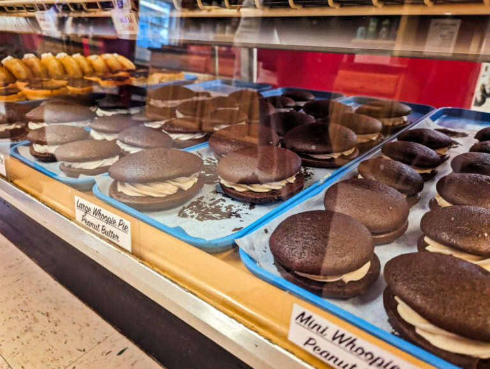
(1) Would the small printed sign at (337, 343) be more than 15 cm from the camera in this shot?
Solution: yes
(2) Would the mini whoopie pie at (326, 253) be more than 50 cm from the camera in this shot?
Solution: no
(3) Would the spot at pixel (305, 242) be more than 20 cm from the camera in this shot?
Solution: yes
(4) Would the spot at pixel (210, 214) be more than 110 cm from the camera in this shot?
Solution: no
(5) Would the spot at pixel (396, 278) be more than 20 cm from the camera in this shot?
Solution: yes
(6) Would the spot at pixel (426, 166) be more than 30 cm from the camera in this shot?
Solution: yes
